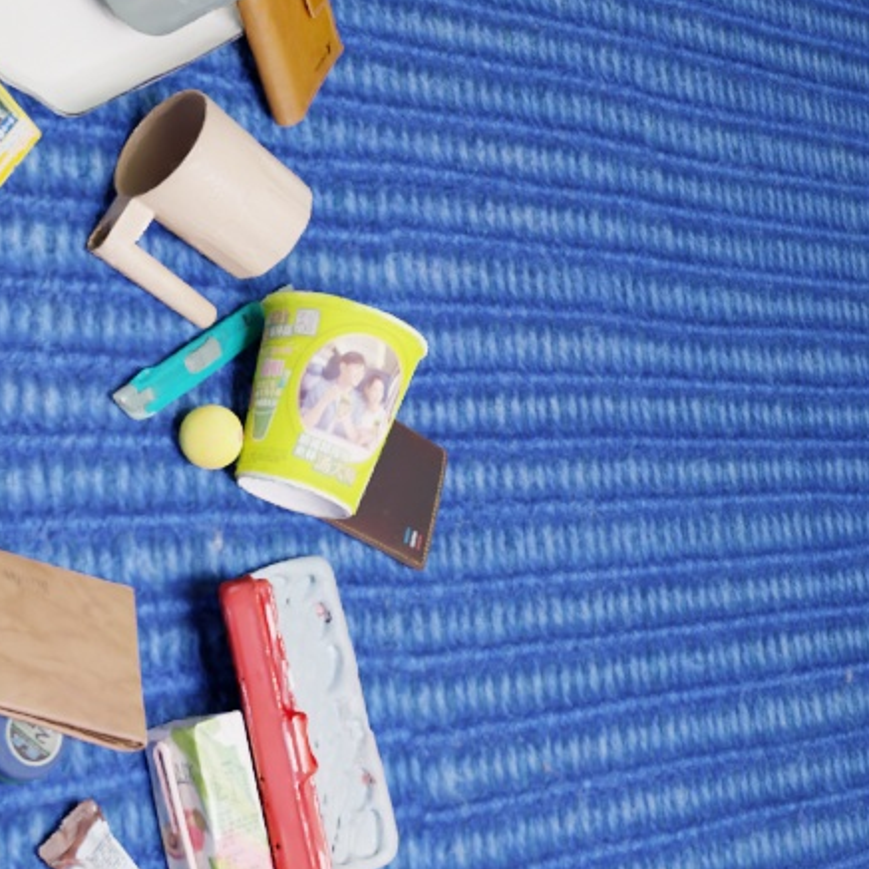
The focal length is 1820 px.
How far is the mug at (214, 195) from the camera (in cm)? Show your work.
Edge pixels: (130, 133), (276, 265)
Real span ≈ 12.7 cm
Apparent span = sqrt((276 - 130)^2 + (265 - 133)^2) = 197 px
Depth = focal length * real span / apparent span = 1820 * 12.7 / 197 = 117.3 cm
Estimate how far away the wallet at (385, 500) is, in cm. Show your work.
Edge pixels: (436, 444), (373, 547)
Real span ≈ 8.3 cm
Apparent span = sqrt((436 - 373)^2 + (547 - 444)^2) = 121 px
Depth = focal length * real span / apparent span = 1820 * 8.3 / 121 = 124.8 cm
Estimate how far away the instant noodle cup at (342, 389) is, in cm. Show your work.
Edge pixels: (354, 301), (280, 506)
Real span ≈ 14.1 cm
Apparent span = sqrt((354 - 280)^2 + (506 - 301)^2) = 218 px
Depth = focal length * real span / apparent span = 1820 * 14.1 / 218 = 117.7 cm
